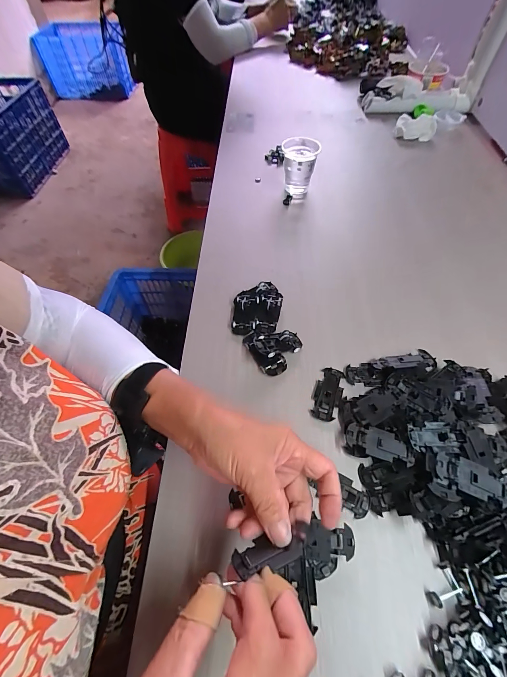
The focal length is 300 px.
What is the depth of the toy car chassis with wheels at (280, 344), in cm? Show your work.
Endpoints: (254, 345), (301, 340)
True size ≈ 5.8 cm
Apparent size = √((301 - 254)² + (345 - 340)²) = 47 px
Depth = focal length × true size / apparent size = 300 × 5.8 / 47 = 37.0 cm
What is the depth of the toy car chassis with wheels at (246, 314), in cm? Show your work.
Endpoints: (243, 290), (244, 336)
True size ≈ 6.0 cm
Apparent size = √((244 - 243)² + (336 - 290)²) = 46 px
Depth = focal length × true size / apparent size = 300 × 6.0 / 46 = 39.1 cm
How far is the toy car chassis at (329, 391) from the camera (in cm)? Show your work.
Endpoints: (336, 369), (318, 420)
True size ≈ 6.2 cm
Apparent size = √((336 - 318)² + (420 - 369)²) = 54 px
Depth = focal length × true size / apparent size = 300 × 6.2 / 54 = 34.4 cm
